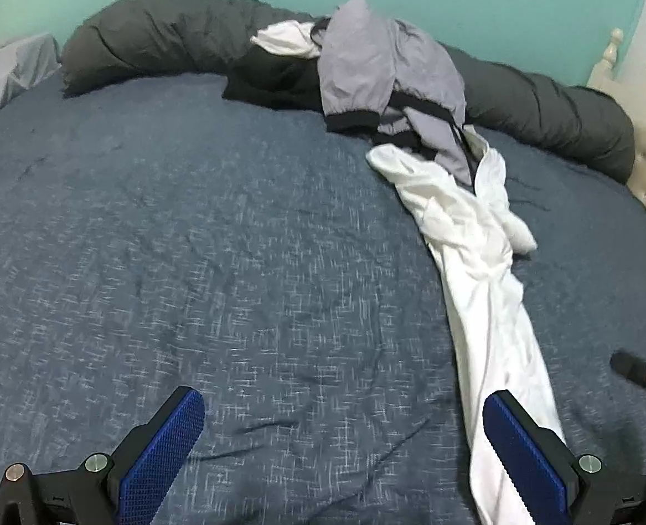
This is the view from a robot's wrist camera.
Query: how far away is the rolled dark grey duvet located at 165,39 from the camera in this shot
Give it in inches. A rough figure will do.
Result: Somewhere near 24 inches.
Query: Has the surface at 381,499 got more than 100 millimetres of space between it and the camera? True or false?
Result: true
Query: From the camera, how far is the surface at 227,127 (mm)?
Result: Approximately 530 millimetres.
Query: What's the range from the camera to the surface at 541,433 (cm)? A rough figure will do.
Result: Its depth is about 7 centimetres.
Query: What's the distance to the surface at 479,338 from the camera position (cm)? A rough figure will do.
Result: Estimated at 28 centimetres.
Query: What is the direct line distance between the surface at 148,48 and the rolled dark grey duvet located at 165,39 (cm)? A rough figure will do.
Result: 4 centimetres
